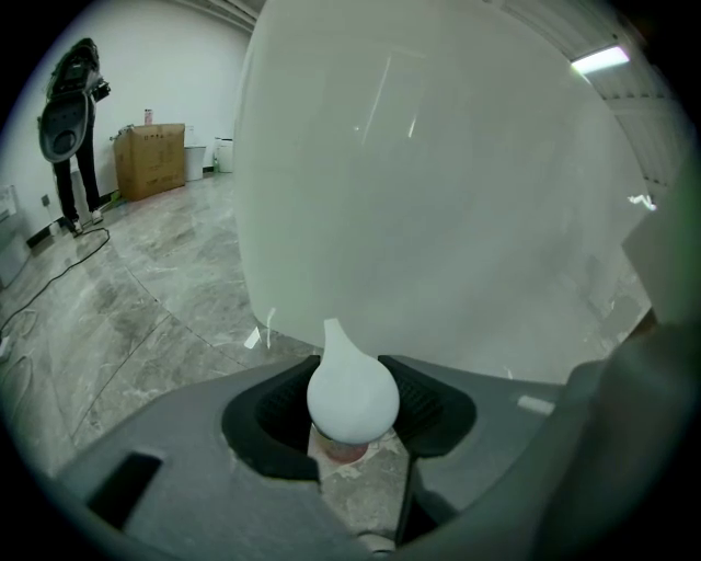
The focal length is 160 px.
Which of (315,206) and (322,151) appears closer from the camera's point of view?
(322,151)

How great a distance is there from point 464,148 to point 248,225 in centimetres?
32.7

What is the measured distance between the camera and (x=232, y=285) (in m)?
0.41

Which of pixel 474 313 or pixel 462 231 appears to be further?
pixel 474 313

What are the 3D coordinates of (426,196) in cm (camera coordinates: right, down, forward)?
(9.4, -9.6, 18.0)

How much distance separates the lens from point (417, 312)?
262mm

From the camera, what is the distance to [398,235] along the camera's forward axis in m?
0.21

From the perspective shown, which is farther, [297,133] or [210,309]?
[210,309]

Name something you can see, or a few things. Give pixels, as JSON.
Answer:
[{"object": "small bottle", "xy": [352, 397]}]

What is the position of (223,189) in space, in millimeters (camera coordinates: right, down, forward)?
(-1154, -789, 1184)

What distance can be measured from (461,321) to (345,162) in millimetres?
309

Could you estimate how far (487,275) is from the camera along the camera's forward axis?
21.0cm

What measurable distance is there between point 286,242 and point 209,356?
0.949ft

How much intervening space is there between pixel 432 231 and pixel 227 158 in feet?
10.14

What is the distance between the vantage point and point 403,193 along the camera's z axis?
18.3cm

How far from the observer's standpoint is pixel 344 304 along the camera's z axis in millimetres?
280

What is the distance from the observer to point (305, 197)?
0.665 ft

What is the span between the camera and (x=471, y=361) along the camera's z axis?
29.2 centimetres
